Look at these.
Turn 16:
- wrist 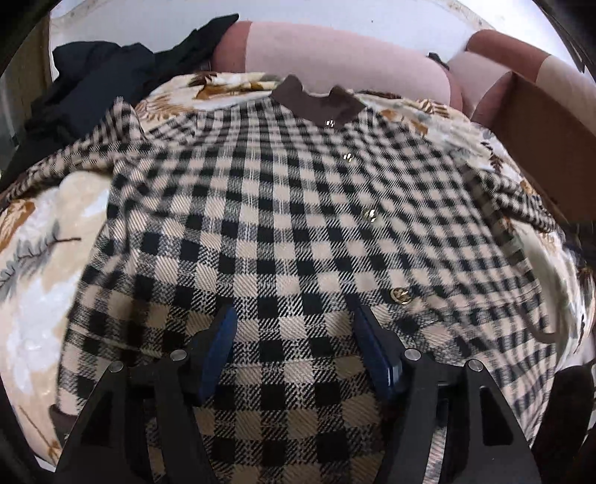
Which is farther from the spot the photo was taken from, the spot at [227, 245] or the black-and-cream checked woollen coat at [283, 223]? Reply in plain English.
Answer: That would be the black-and-cream checked woollen coat at [283, 223].
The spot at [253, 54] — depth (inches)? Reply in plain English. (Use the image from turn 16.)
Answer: About 16.1in.
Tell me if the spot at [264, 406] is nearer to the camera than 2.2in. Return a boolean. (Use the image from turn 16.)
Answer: false
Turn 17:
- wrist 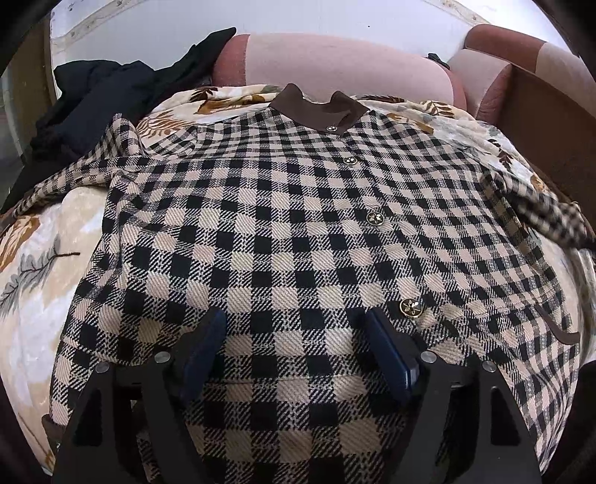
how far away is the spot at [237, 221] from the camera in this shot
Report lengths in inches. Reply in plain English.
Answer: The depth is 6.1in.
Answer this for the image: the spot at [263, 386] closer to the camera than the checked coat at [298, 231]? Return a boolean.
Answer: true
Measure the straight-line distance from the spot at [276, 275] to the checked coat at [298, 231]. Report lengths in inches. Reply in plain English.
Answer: 1.6in
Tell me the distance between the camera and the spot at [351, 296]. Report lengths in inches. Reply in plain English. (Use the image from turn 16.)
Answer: I'd say 5.4in.
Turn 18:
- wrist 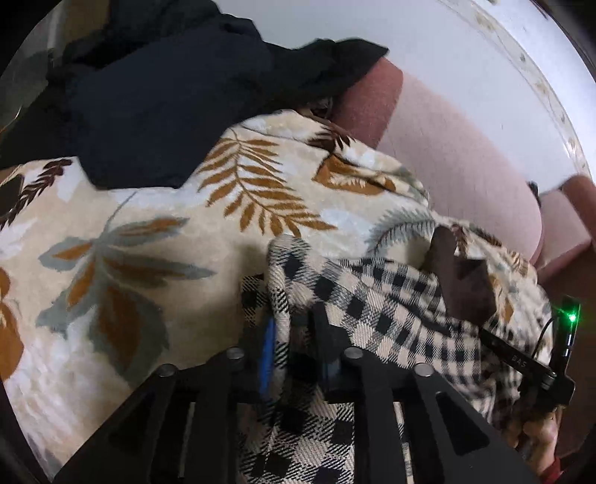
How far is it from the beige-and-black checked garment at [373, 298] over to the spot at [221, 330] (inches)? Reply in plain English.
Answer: Just about 4.2in.
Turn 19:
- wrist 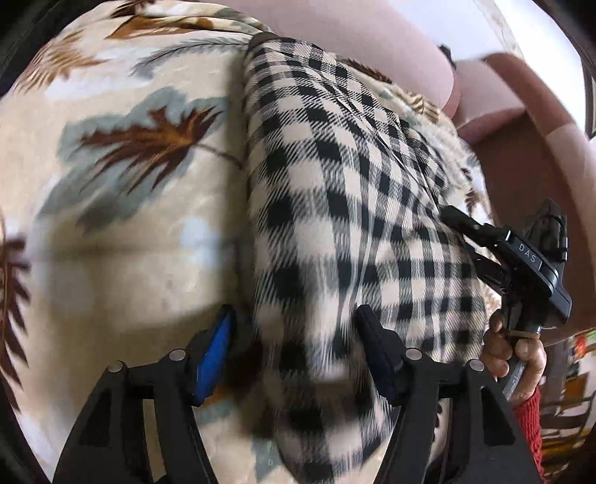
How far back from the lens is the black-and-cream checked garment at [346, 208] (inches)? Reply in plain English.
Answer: The depth is 3.9in.
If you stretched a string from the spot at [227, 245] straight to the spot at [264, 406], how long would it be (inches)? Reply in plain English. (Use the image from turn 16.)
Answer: 4.0in
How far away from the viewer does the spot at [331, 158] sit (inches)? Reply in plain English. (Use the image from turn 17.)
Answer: 9.1in from the camera.
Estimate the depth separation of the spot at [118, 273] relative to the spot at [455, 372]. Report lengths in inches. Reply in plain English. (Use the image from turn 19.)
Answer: About 1.1in.
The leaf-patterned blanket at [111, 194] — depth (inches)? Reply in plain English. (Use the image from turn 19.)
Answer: I'd estimate 3.9in.
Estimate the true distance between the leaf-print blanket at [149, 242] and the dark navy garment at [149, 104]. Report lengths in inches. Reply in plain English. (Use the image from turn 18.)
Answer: Close to 5.1in.
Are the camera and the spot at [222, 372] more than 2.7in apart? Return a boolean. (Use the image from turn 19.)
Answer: true
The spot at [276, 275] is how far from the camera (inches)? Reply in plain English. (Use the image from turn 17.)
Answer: Roughly 5.3in from the viewpoint.
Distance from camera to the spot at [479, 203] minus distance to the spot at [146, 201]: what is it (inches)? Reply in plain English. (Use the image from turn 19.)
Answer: by 11.9in
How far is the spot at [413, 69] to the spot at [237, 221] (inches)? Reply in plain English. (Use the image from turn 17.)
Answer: roughly 27.5in
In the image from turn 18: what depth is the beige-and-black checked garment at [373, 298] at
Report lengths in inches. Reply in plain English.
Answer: Roughly 6.0in from the viewpoint.
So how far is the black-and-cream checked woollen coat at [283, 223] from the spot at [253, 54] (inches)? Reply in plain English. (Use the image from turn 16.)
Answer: ~20.9in
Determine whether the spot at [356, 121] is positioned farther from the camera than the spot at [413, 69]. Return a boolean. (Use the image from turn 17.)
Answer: false
